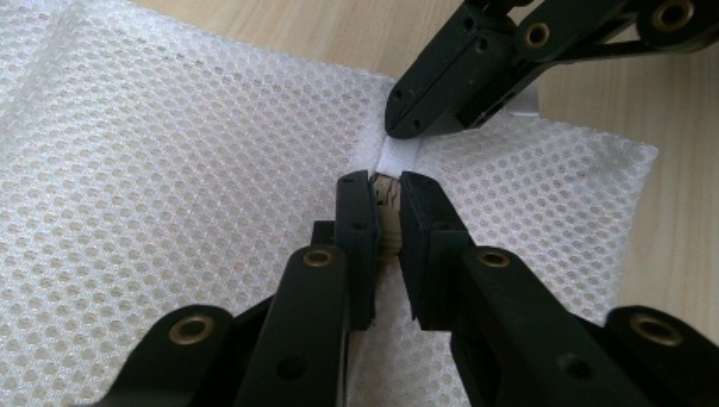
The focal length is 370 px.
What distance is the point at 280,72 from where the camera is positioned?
0.130 meters

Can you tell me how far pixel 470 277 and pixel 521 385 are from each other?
0.066 ft

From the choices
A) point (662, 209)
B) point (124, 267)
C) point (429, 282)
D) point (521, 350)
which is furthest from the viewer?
point (662, 209)

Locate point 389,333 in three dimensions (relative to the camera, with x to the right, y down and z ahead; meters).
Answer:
(0.008, 0.037, 0.106)

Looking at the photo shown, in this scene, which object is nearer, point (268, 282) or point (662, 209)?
point (268, 282)

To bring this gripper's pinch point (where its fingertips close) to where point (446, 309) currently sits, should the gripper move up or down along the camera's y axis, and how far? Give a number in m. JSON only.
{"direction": "down", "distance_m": 0.020}

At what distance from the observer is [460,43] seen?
0.296 feet

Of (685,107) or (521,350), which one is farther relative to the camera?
(685,107)

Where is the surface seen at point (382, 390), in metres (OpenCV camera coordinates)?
(0.006, 0.052, 0.101)

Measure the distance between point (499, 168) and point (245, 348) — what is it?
0.323 feet

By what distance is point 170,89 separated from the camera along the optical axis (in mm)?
123

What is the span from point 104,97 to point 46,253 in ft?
0.167

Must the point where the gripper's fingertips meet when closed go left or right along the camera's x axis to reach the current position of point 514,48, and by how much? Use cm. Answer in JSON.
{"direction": "right", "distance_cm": 2.7}

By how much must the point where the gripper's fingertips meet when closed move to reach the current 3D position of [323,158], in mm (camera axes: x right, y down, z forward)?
(-22, -17, 13)

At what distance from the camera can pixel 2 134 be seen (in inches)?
4.37

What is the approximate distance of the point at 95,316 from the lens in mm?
101

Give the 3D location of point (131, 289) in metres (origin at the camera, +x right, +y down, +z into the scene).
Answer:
(-0.065, 0.024, 0.103)

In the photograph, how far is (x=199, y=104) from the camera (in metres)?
0.122

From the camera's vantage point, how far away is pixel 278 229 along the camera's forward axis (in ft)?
0.370

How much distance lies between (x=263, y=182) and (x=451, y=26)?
70mm

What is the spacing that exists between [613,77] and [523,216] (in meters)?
0.078

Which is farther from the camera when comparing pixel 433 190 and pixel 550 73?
pixel 550 73

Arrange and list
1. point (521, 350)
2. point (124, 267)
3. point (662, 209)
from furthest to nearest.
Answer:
point (662, 209), point (124, 267), point (521, 350)

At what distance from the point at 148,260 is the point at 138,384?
66 mm

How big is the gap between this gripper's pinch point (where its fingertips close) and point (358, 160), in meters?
0.022

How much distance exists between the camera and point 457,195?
11.9 cm

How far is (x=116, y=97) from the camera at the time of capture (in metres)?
0.119
